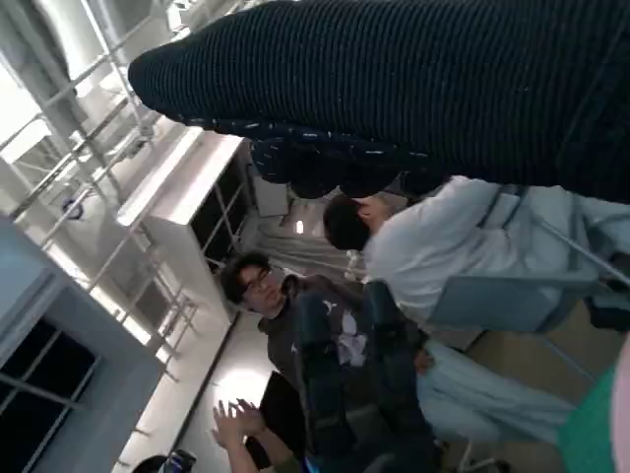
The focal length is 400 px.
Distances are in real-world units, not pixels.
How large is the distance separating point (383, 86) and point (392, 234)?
0.97 metres

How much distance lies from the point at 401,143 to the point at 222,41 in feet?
0.12

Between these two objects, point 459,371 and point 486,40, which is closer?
point 486,40

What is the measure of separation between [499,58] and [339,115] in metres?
0.02

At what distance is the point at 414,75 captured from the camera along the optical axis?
0.195 feet

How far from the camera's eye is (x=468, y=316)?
3.624 feet

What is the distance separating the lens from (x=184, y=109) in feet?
0.25

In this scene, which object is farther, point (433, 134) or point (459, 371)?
point (459, 371)

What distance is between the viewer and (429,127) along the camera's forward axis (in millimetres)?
61

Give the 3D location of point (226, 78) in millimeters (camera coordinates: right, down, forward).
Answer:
(-15, -28, 69)

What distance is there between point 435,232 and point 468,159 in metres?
0.93

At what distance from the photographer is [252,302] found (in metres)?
1.14

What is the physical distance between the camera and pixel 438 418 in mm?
1078

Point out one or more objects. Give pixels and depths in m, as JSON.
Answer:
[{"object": "glove", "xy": [413, 89], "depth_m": 0.060}]

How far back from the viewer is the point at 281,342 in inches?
46.15

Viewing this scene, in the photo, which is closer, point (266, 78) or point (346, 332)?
point (266, 78)

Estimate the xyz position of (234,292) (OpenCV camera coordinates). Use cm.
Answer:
(-22.8, 16.5, 114.1)

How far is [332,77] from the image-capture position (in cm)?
6.3
